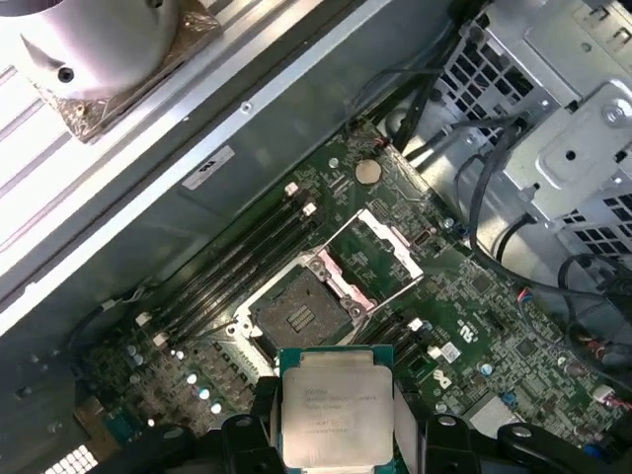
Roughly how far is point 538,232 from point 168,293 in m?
0.299

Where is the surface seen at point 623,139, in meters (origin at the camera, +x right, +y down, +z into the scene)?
(0.179, -0.059, 0.224)

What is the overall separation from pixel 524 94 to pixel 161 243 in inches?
9.72

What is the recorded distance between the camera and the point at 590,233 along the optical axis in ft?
0.955

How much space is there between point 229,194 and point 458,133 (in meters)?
0.196

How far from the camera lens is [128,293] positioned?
0.916 ft

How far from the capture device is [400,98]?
327mm

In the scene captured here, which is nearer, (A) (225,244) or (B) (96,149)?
(A) (225,244)

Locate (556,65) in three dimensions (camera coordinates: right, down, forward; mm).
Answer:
(143, -103, 228)

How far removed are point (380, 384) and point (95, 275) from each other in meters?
0.159

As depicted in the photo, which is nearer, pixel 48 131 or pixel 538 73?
pixel 538 73

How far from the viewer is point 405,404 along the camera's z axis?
131mm

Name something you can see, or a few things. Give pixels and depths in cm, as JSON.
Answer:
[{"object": "cpu cover", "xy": [375, 254], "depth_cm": 30.4}]

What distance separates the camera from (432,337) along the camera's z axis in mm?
298

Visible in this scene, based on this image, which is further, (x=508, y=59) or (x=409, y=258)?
(x=409, y=258)

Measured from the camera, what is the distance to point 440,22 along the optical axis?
0.276 m

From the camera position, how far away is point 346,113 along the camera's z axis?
291 millimetres

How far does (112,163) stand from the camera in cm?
34.2
